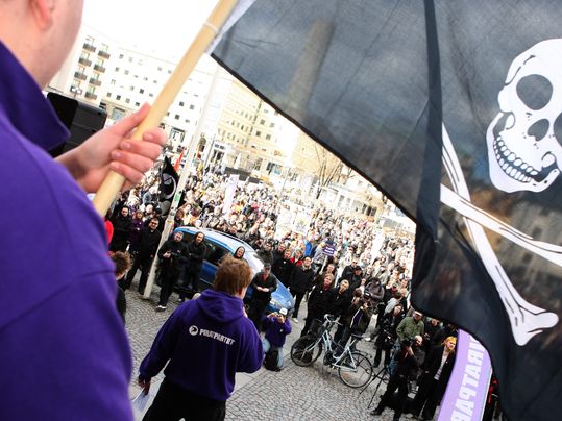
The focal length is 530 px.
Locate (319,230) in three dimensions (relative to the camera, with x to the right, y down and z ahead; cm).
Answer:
(281, 148, 3816)

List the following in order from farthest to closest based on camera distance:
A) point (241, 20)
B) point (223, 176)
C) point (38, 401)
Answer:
point (223, 176)
point (241, 20)
point (38, 401)

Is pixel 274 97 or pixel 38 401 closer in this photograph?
pixel 38 401

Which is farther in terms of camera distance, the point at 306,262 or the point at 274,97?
the point at 306,262

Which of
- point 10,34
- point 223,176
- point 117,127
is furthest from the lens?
point 223,176

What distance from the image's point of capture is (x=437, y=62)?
2.68 m

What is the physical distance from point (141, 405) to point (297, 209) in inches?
928

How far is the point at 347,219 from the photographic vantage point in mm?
61586

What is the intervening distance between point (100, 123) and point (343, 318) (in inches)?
327

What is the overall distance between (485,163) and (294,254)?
51.2ft

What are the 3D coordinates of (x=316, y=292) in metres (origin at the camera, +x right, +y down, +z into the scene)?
(0.95, 2.17, 13.95)

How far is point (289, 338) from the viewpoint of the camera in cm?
1394

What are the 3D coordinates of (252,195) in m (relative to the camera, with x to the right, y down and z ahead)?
(-2.18, -1.18, 41.32)

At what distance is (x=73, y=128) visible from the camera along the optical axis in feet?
21.9

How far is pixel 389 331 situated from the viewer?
14289 millimetres

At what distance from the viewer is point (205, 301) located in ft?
14.1

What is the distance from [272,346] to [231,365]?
6396 millimetres

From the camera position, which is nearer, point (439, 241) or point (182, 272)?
point (439, 241)

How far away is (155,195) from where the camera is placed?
2497 centimetres

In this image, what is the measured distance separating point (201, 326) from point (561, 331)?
260 cm

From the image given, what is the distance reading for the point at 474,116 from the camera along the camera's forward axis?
2687mm

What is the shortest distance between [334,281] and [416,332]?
3930 millimetres

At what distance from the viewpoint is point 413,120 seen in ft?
8.82
